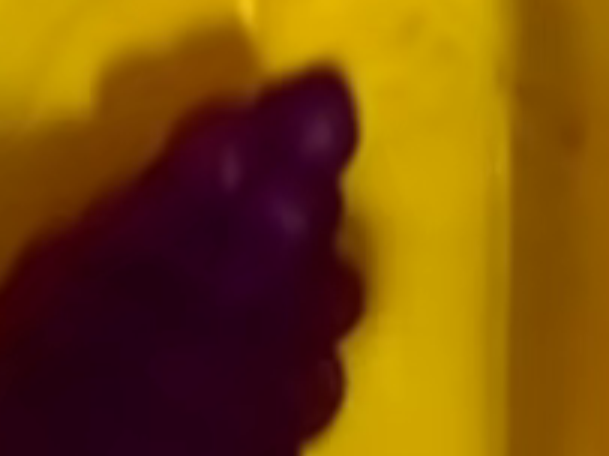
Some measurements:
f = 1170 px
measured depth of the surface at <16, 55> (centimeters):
22.9
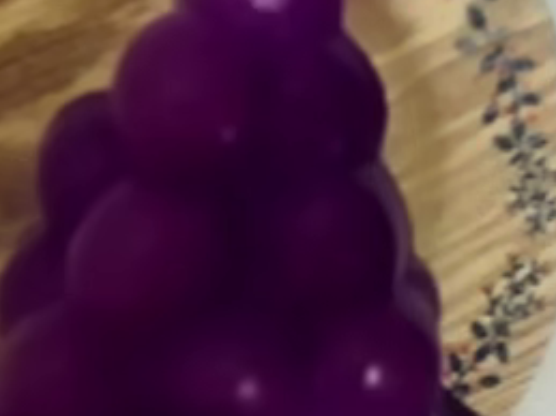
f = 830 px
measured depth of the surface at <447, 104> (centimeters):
28.0
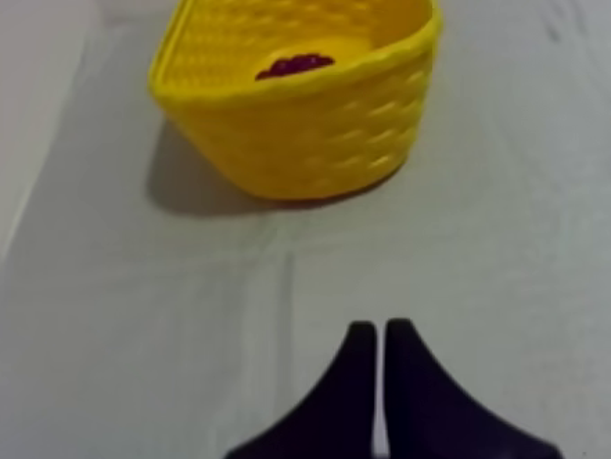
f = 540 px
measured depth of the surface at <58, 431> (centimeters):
31.6
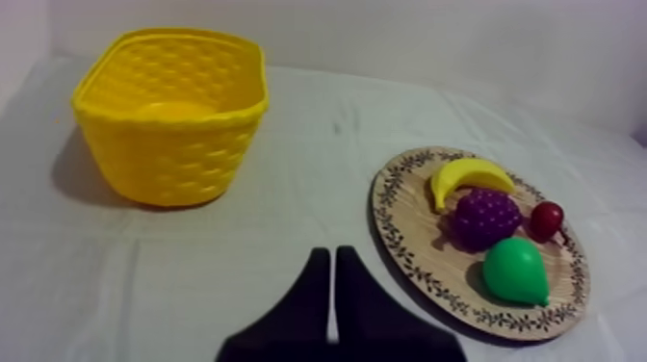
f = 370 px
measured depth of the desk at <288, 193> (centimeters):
41.9
